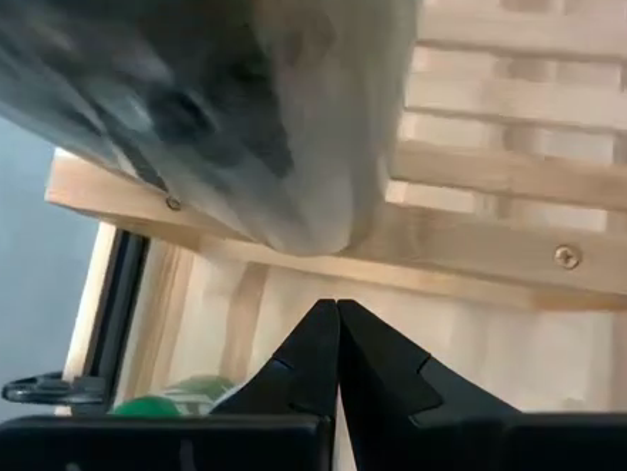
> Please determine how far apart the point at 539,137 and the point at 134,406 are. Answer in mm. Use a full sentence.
A string stretched from the point at 539,137 to the point at 134,406 would measure 211 millimetres.
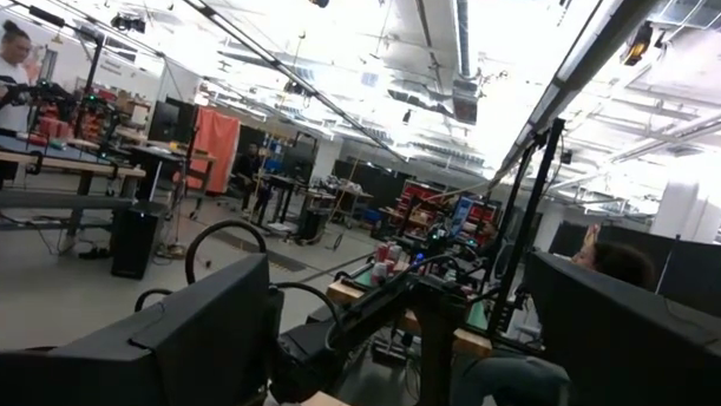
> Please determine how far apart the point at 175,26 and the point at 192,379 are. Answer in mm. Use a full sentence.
A string stretched from the point at 175,26 to the point at 192,379 would measure 6355 millimetres.
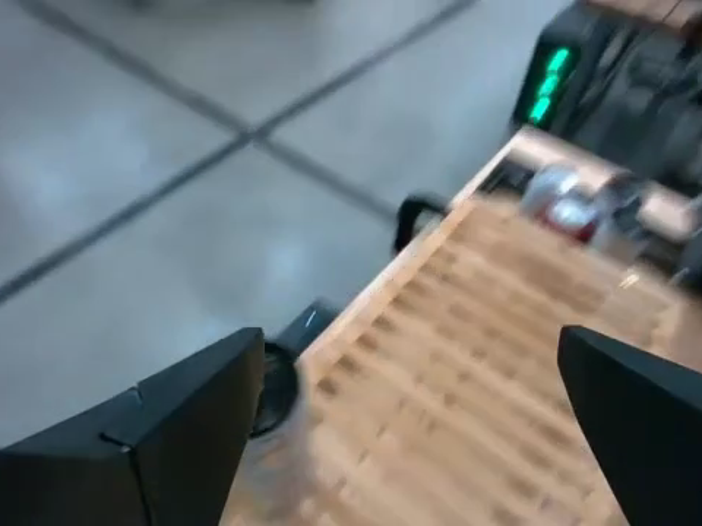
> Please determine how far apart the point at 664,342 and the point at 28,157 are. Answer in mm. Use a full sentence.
A string stretched from the point at 664,342 to the point at 28,157 would measure 2442 millimetres.
